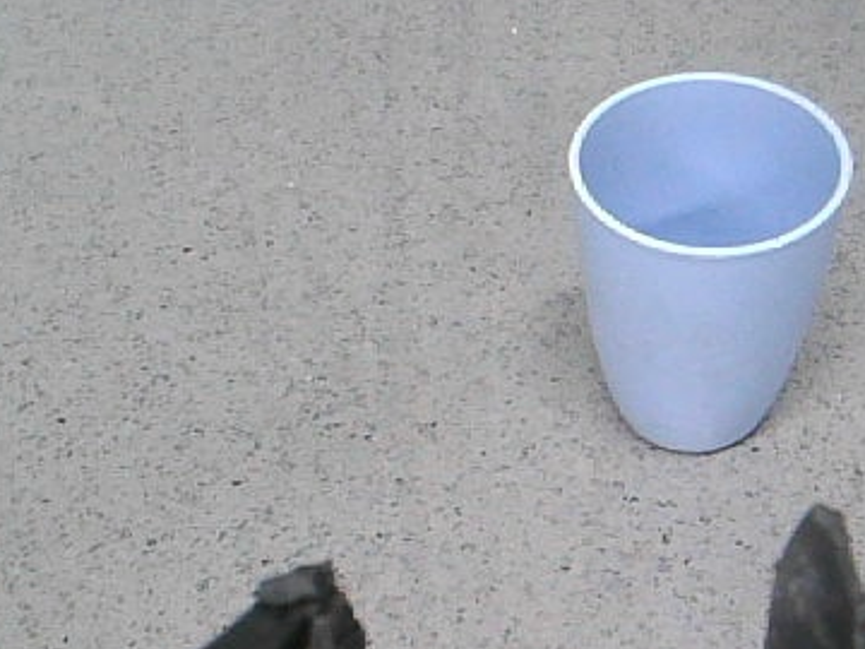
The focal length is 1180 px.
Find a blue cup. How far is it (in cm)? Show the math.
Location: (712, 176)
Edge pixels: (699, 72), (745, 437)
Size in the image = sqrt((745 - 699)**2 + (437 - 72)**2) = 368 px
Physical size ~ 11.6 cm
Depth = focal length * physical size / size in the image = 1180 * 11.6 / 368 = 37.2 cm
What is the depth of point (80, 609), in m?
0.359
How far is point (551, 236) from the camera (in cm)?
46.2
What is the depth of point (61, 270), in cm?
45.7
